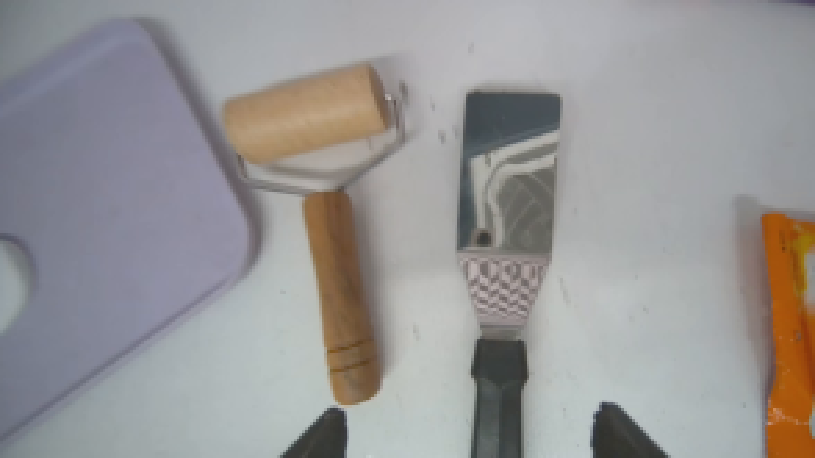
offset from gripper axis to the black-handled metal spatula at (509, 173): Right 3.7 centimetres, up 2.9 centimetres
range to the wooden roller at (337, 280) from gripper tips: 11.5 centimetres
